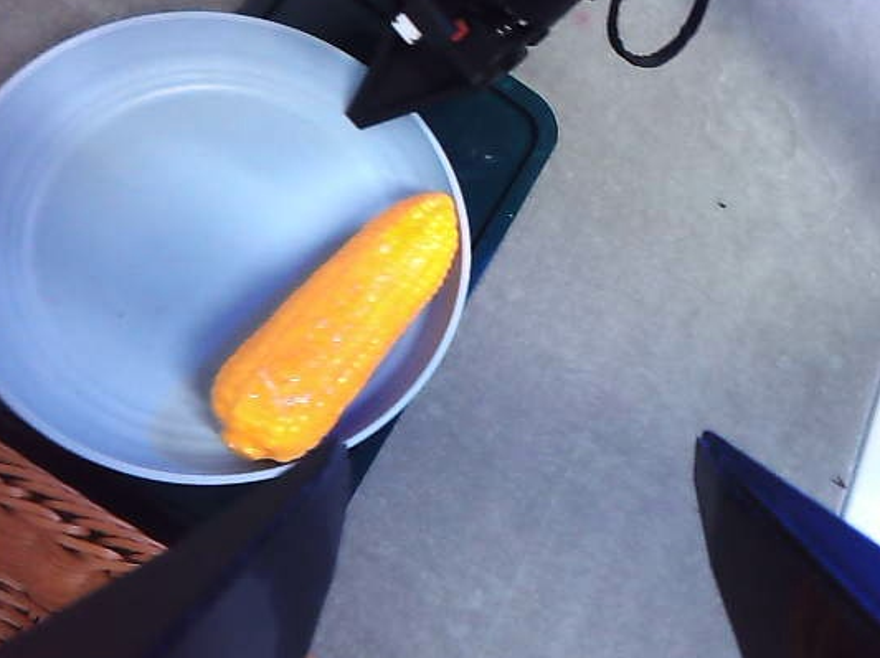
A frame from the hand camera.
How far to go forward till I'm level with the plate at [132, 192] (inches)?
8.4 inches.
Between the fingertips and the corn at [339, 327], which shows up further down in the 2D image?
The fingertips.
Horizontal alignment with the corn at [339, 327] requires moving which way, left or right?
Left.
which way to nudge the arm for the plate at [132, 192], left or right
Left.
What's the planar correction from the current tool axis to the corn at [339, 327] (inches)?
Left by 2.9 inches and down by 2.1 inches.
